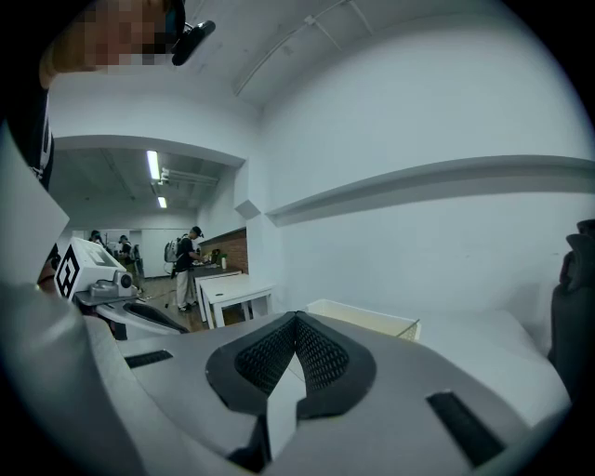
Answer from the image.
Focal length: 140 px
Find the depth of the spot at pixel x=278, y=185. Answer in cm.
131 centimeters
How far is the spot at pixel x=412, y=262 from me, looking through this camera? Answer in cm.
69 centimeters
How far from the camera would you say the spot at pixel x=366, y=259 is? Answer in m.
0.89 meters
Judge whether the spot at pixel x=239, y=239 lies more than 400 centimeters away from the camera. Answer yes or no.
no
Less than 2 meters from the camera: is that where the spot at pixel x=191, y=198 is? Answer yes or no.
no
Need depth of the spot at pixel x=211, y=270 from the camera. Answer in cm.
212 centimeters
